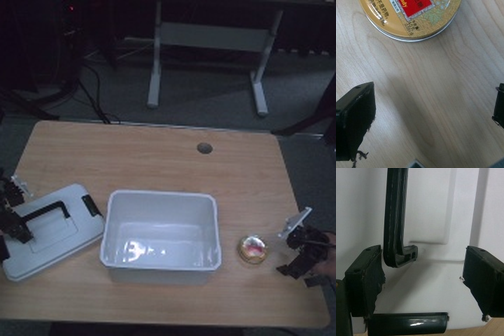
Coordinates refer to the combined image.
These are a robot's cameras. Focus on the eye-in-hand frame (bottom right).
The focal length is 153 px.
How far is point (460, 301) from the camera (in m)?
0.140
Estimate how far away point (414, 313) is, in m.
0.134
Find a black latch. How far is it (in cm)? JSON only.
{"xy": [408, 324], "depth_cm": 12.8}
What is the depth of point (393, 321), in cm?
12.7
